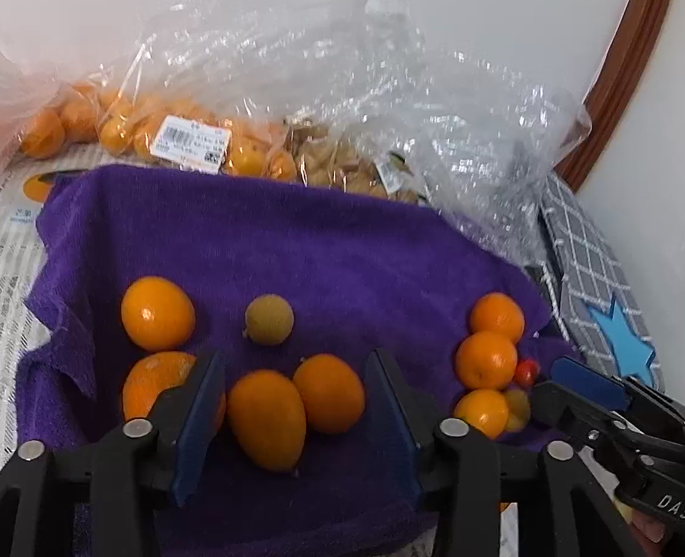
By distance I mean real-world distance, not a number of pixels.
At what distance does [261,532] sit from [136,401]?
0.072 meters

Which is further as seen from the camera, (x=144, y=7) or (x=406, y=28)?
(x=406, y=28)

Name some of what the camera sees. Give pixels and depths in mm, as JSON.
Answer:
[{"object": "crumpled purple terry towel", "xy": [302, 235], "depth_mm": 256}]

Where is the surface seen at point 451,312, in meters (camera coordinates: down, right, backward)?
(0.025, 0.081, -0.266)

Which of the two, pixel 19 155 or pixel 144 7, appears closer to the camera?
pixel 19 155

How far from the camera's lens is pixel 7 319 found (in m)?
0.127

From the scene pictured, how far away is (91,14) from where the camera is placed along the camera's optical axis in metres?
0.220

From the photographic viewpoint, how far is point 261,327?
0.176m

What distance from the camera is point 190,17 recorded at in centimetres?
23.4

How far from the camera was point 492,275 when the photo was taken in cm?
31.2

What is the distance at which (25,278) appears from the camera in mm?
147

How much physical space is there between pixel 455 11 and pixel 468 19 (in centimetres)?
2.3

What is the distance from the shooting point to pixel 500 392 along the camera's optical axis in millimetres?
212

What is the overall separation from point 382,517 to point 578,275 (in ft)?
1.290

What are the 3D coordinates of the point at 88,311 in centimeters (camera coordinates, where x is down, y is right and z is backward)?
(1.5, -10.4, -12.7)

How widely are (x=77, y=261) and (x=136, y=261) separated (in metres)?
0.047

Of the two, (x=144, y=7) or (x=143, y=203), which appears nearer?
(x=143, y=203)

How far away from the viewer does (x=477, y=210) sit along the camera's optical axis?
1.085 ft
